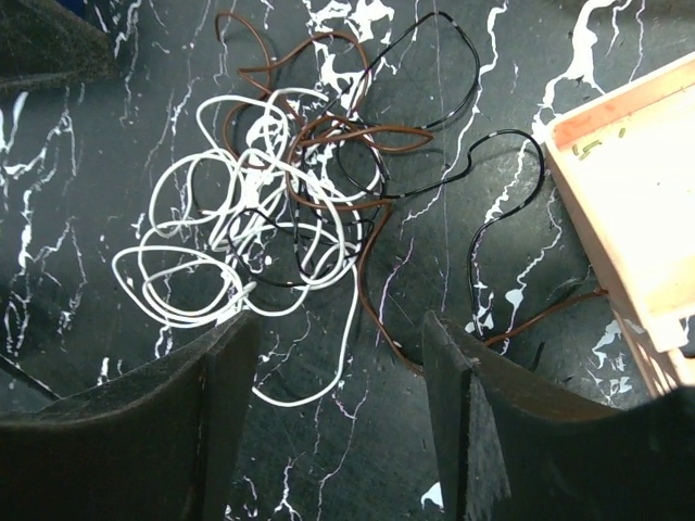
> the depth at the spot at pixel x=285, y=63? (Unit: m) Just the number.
0.239
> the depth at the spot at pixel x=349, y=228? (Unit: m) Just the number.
0.228
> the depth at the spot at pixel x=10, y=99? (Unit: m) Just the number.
0.324
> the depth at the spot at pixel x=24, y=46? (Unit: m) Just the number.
0.132
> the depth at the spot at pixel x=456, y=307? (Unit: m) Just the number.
0.209
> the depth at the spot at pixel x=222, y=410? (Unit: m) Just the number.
0.109
